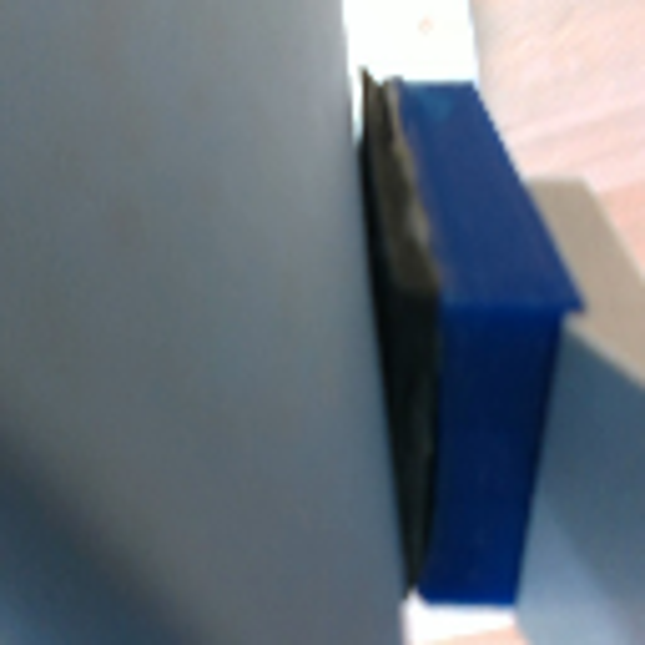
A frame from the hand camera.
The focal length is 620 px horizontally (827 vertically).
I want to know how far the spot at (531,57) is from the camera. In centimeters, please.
about 25.5 cm
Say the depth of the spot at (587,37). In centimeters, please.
about 25.1 cm
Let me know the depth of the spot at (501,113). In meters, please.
about 0.264 m
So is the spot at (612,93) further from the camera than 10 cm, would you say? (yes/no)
yes
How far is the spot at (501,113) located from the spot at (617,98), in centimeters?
about 4.6 cm
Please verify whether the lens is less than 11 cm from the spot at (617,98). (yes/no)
no
